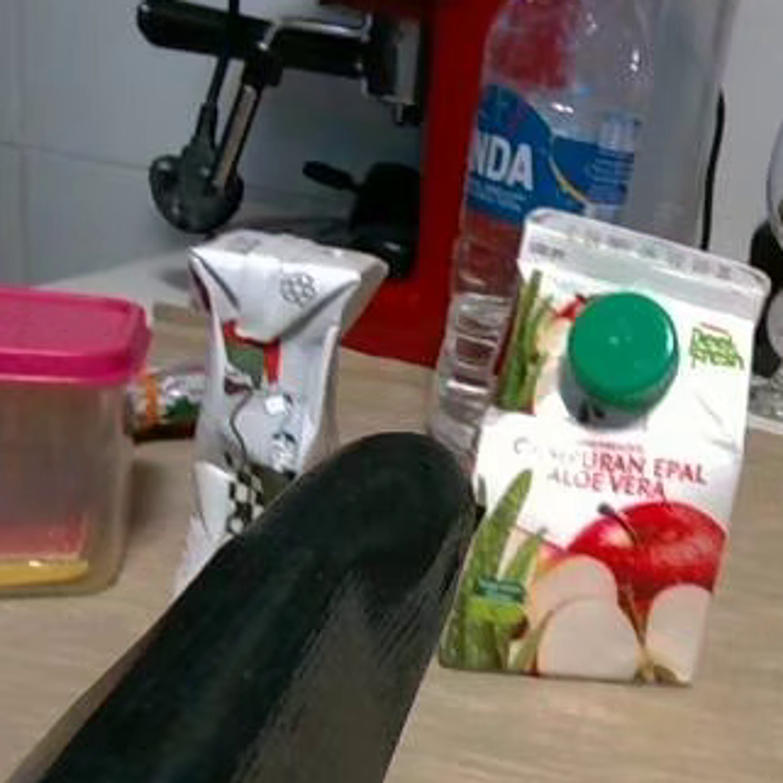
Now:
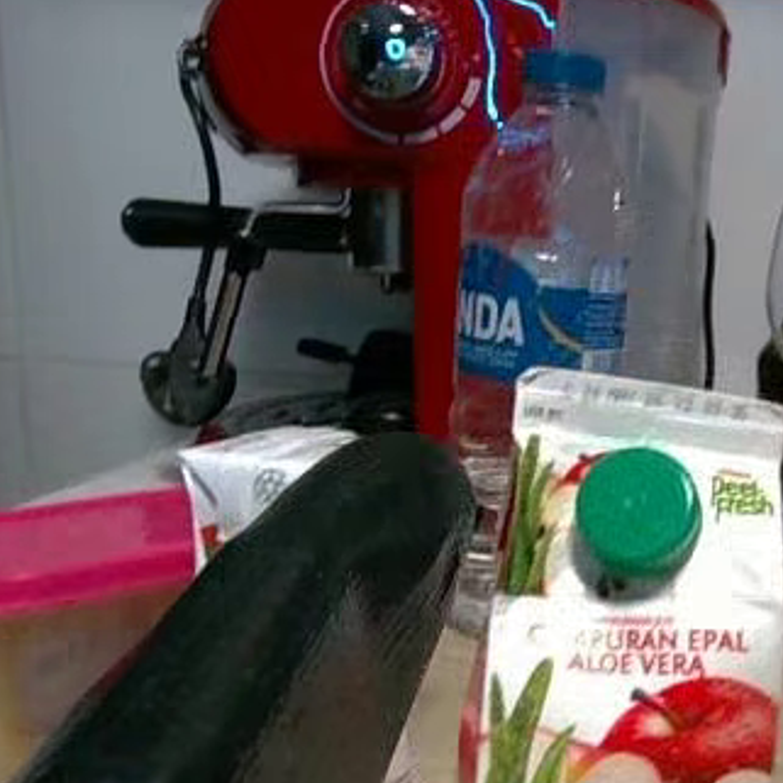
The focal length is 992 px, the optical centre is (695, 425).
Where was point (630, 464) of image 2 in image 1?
[620, 307]
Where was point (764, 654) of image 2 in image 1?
[718, 488]
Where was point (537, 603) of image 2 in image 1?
[525, 420]
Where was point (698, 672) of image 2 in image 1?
[660, 495]
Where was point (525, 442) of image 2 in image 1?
[528, 275]
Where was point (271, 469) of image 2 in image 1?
[295, 272]
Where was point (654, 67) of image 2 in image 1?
out of view
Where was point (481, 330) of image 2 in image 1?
[493, 171]
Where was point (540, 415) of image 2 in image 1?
[544, 253]
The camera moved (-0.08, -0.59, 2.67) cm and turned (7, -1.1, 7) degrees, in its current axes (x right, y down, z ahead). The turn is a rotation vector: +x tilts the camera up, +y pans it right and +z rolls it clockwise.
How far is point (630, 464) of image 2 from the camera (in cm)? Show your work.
In image 1: (620, 307)
Lens distortion: small
With the camera's turn undone = (620, 307) rotated by (-7, 1.1, -7) degrees = (633, 437)
Parallax in y = 437 - 464 = -27 px
Pixels from centre = 437 - 425 = 12 px
Depth = (focal length * move down - pixels from centre * move ahead) / parallax = (992 * (-0.59) - 12 * 2.67) / (-27) = (-585.28 - 32.04) / (-27) = -617.32 / (-27) = 22.9 cm
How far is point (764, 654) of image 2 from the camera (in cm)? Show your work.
In image 1: (718, 488)
Lens distortion: small
With the camera's turn undone = (718, 488) rotated by (-7, 1.1, -7) degrees = (753, 607)
Parallax in y = 607 - 654 = -47 px
Pixels from centre = 607 - 425 = 182 px
Depth = (focal length * move down - pixels from centre * move ahead) / parallax = (992 * (-0.59) - 182 * 2.67) / (-47) = (-585.28 - 485.94) / (-47) = -1071.22 / (-47) = 22.8 cm
